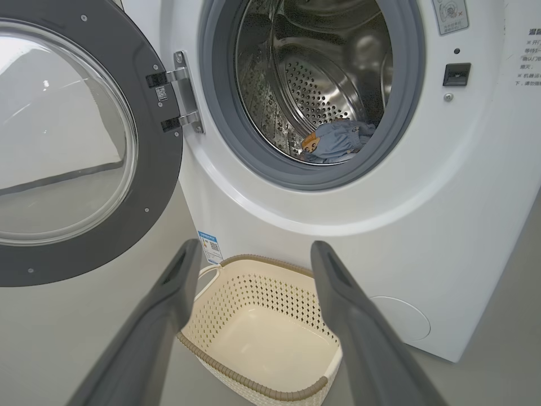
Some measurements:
open door (x, y) - (16, 140)
